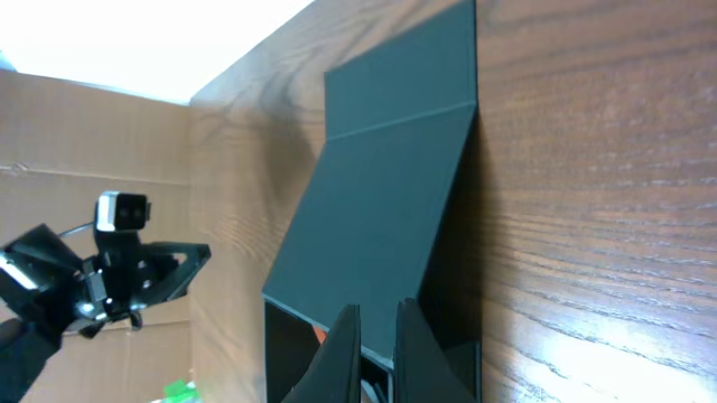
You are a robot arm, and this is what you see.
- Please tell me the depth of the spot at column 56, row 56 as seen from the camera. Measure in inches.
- That's 28.2 in.
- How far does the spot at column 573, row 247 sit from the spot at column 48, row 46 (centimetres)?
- Best guess: 88.8 cm.
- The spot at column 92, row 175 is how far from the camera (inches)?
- I'd estimate 34.7 in.
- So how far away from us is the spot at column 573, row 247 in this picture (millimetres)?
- Roughly 205 mm.
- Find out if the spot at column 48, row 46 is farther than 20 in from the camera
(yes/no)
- Yes.
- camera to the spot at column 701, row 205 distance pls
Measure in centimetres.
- 16.1 cm.
